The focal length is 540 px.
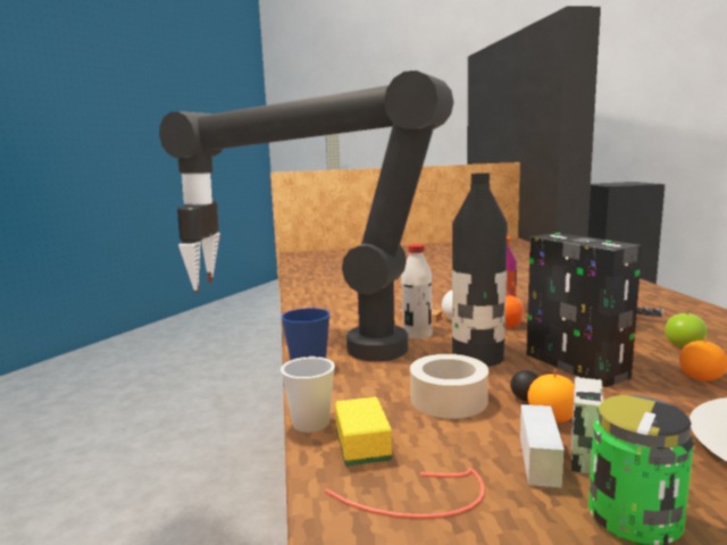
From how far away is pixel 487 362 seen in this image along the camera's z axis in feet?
2.89

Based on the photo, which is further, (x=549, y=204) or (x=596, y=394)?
(x=549, y=204)

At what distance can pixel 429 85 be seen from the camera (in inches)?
30.86

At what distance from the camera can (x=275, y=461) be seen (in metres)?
1.84

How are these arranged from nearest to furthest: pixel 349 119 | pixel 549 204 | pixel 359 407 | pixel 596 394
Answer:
1. pixel 596 394
2. pixel 359 407
3. pixel 349 119
4. pixel 549 204

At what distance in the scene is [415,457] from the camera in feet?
2.07

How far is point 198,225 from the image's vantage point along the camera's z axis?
102.3cm

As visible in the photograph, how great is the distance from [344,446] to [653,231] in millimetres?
2364

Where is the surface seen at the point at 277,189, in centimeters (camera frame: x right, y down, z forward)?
(-30.4, -29.6, 190.8)

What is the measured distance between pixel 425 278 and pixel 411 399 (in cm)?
29.5

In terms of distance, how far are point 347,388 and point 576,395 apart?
34.8 centimetres

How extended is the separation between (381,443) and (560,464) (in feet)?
0.64

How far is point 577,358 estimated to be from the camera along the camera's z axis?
827 mm

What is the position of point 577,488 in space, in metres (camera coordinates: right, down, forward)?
(0.224, 0.226, 0.563)

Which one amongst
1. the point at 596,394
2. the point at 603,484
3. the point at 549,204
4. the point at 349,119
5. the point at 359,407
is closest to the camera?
the point at 603,484

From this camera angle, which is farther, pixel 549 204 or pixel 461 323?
pixel 549 204

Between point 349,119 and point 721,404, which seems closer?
point 721,404

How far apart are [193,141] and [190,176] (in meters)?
0.07

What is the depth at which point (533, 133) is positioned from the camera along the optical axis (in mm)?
1906

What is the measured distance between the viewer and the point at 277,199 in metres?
1.92

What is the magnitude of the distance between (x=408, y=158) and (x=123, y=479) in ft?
5.02

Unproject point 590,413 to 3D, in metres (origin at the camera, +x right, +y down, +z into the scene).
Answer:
(0.241, 0.150, 0.571)

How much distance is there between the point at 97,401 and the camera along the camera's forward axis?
234.8 cm
